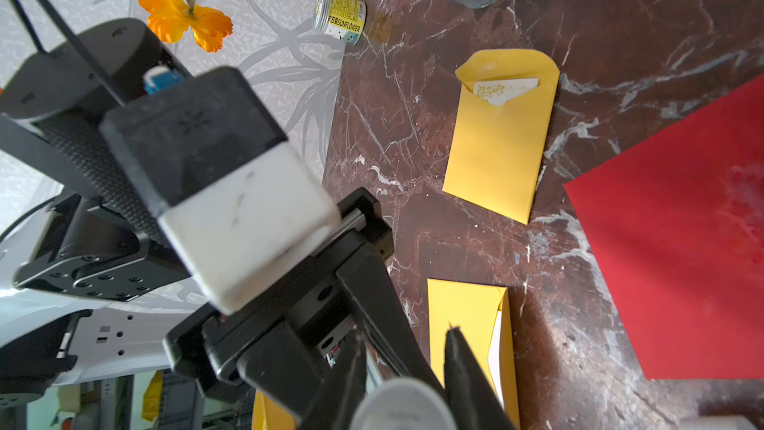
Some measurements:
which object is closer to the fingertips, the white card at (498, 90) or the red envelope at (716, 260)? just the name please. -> the red envelope
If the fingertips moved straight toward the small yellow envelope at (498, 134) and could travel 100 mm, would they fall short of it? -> yes
